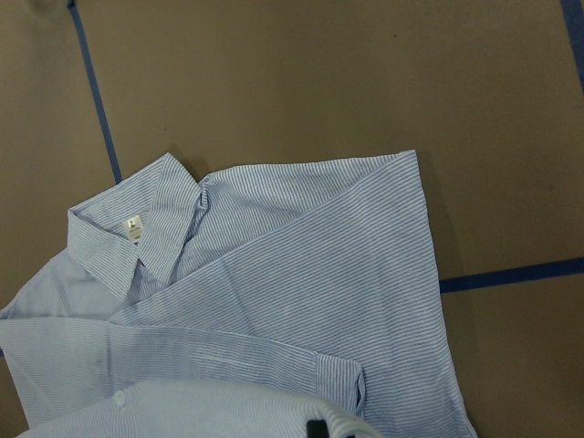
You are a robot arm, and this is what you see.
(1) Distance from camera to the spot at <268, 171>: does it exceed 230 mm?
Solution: yes
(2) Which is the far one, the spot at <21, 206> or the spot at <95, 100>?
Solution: the spot at <21, 206>
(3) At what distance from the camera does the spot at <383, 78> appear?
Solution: approx. 305 mm
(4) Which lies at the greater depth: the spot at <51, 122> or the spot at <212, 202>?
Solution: the spot at <51, 122>
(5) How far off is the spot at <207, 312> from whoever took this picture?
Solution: approx. 385 mm
